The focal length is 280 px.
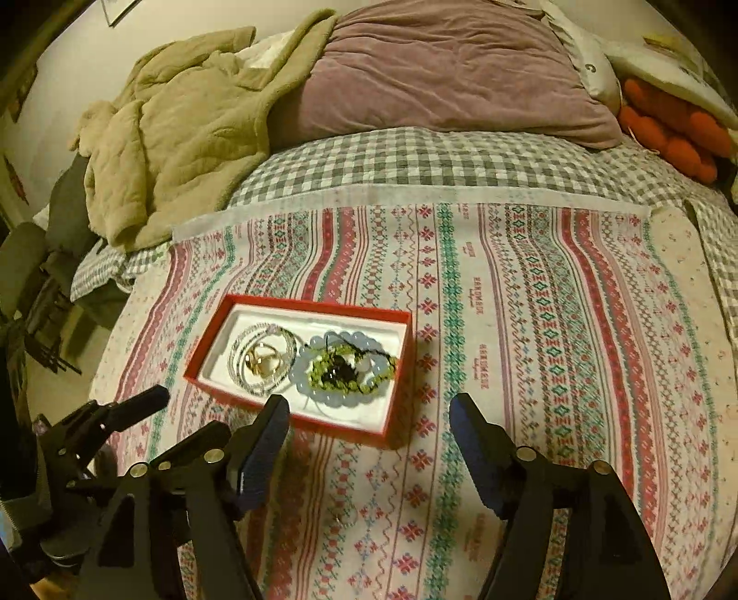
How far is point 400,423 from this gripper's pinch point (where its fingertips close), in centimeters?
10.1

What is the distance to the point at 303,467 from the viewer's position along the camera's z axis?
208 millimetres

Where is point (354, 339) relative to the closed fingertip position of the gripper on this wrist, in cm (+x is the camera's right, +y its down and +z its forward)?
(-1.3, -2.6, 9.0)

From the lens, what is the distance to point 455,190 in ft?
1.06

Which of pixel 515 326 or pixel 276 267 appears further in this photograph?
pixel 276 267

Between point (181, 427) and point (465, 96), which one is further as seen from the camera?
point (465, 96)

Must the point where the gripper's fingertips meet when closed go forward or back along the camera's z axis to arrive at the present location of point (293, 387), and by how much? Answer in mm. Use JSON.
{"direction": "forward", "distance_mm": 81}

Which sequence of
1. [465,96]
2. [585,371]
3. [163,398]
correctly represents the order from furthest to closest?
[465,96]
[585,371]
[163,398]

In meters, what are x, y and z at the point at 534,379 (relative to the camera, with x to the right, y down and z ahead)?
(0.138, 0.046, 0.208)

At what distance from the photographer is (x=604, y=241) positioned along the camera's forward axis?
271mm

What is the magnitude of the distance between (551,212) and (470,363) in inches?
8.95

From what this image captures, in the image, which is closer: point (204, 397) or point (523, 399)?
point (523, 399)

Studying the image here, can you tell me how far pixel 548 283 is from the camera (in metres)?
0.25

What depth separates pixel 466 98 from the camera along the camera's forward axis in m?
0.41

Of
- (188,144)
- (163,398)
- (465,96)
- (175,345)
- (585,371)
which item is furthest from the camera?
(188,144)

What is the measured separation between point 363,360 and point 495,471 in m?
0.14

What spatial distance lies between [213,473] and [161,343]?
359 mm

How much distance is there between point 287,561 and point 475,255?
34.5 cm

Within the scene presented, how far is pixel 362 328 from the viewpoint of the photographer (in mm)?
226

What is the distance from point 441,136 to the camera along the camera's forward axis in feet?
1.39

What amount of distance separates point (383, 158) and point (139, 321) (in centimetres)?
48.6

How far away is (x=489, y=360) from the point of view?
230mm

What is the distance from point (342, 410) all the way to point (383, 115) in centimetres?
54.3

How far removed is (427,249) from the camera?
1.051ft

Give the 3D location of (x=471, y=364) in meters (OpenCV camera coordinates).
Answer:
(0.087, 0.034, 0.233)

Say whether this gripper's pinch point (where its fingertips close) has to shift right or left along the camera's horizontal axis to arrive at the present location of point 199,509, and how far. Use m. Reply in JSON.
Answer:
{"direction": "left", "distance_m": 0.045}

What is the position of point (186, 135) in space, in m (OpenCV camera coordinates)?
(-0.455, -0.469, 0.474)
